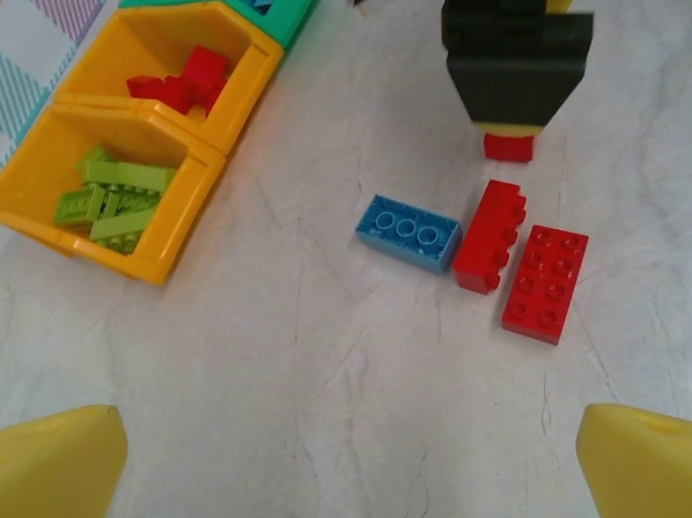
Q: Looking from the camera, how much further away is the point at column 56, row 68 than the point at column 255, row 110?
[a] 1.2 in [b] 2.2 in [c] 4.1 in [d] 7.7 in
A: [d] 7.7 in
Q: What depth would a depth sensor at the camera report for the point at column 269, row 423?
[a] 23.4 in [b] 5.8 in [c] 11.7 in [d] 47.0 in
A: [c] 11.7 in
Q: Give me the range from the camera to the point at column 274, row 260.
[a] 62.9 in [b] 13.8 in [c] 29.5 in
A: [b] 13.8 in
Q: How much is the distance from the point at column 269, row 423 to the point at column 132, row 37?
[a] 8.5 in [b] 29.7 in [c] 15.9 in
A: [c] 15.9 in
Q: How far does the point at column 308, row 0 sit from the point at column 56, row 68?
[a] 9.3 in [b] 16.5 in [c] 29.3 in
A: [b] 16.5 in
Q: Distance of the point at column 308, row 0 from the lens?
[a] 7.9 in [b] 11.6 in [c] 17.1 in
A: [c] 17.1 in
